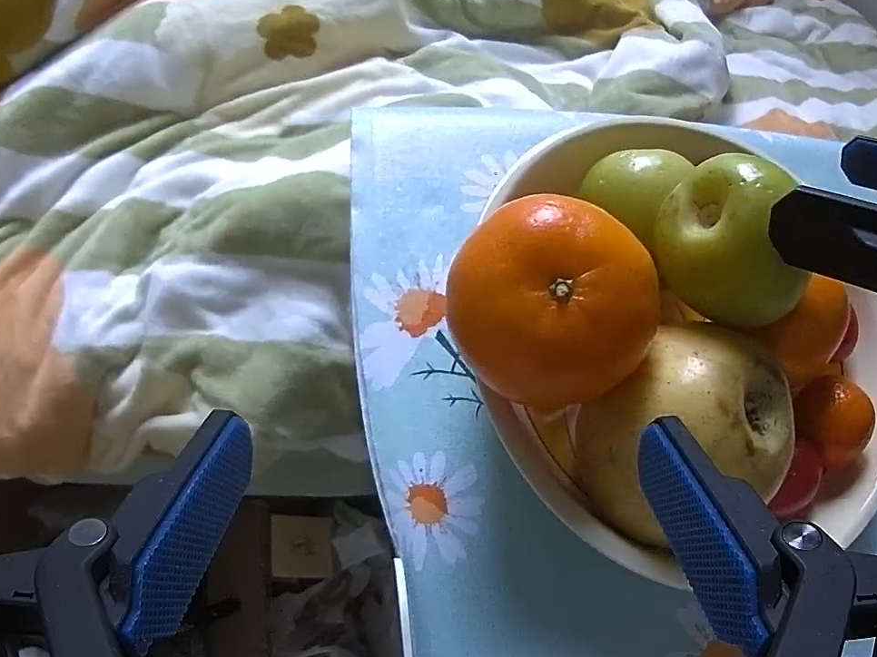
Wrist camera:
> Is the orange at (554, 306)'s width under 7 centimeters?
yes
> What distance separates the orange at (554, 306) from the camera? (in centimeters)
13.2 centimeters
> Can you measure the orange at (554, 306) to the yellowish apple at (705, 375)? (in centimeters)
4.9 centimeters
